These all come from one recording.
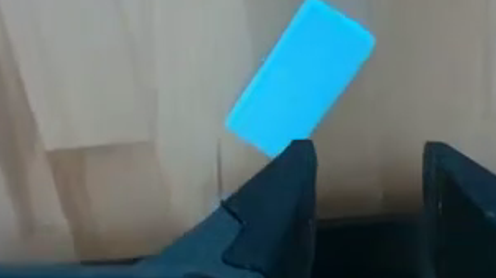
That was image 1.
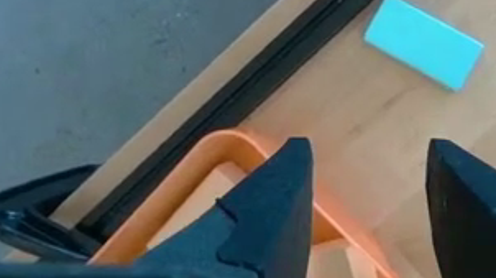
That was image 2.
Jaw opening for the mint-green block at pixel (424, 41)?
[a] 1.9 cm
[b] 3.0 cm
b

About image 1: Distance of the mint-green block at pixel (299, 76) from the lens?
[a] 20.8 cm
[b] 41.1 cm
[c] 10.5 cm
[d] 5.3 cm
a

